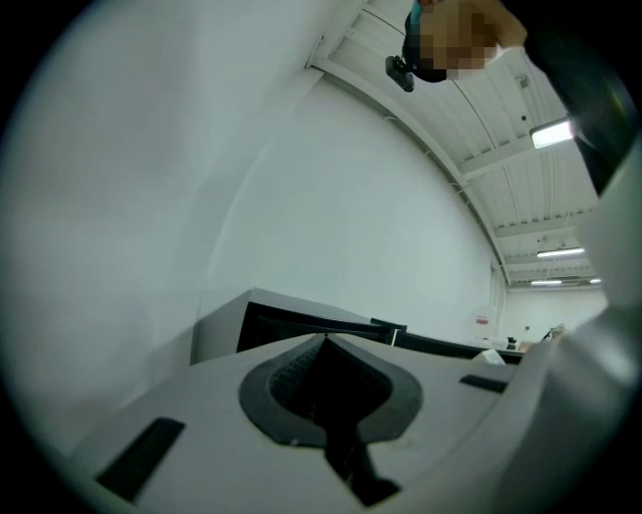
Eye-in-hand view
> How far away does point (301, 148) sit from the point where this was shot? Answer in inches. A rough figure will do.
26 inches
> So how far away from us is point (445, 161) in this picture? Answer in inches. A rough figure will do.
49 inches
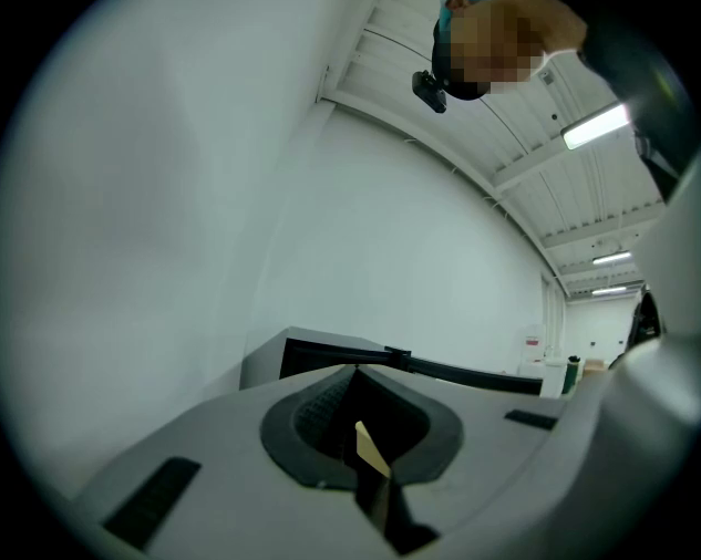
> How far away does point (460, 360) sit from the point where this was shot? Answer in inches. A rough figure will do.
42 inches
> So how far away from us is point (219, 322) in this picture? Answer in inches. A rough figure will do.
23 inches
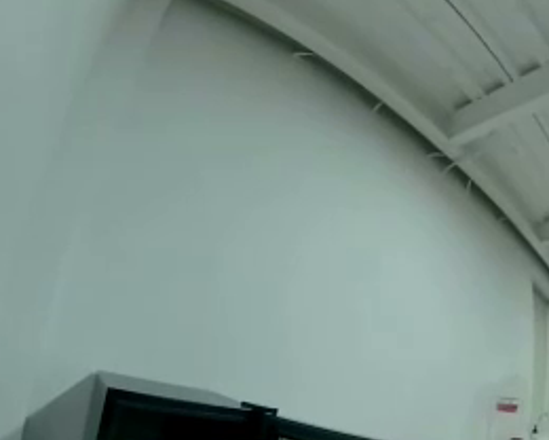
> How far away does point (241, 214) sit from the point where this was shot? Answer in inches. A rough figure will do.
45 inches
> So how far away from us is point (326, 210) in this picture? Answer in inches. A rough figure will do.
55 inches
